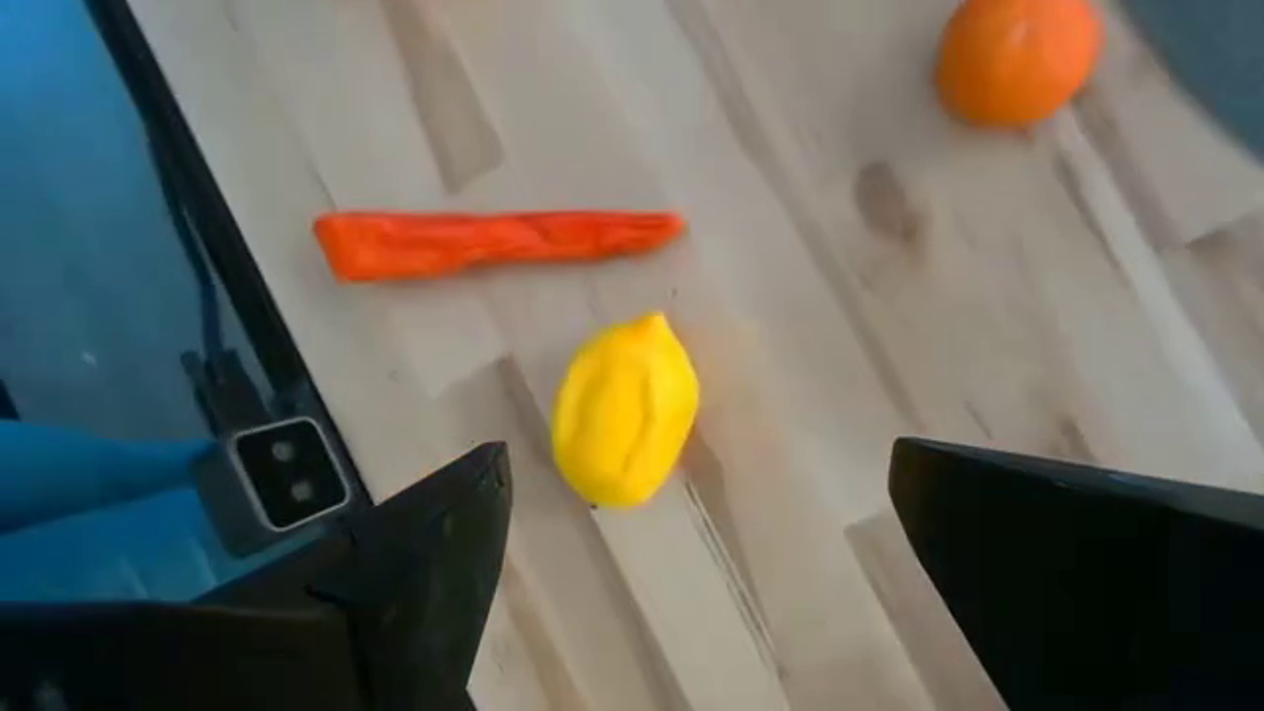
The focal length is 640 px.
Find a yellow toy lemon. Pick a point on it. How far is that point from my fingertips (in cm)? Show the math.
Where the fingertips would meet: at (707, 465), depth: about 10.9 cm
Yellow toy lemon: at (625, 411), depth: about 21.5 cm
Ahead = object depth - fingertip depth = 21.5 - 10.9 = 10.6 cm
Right of the fingertips: about -1.7 cm
Down from the fingertips: about 0.0 cm
Total distance = sqrt(ahead^2 + right^2 + down^2) = sqrt(10.6^2 + (-1.7)^2 + 0.0^2) = 10.7 cm
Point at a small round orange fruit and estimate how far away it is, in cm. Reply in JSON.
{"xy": [1016, 58], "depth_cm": 18.8}
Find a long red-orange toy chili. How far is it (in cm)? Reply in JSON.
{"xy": [494, 239], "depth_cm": 24.7}
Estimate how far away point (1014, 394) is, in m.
0.221
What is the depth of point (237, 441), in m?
0.247
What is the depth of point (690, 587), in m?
0.255
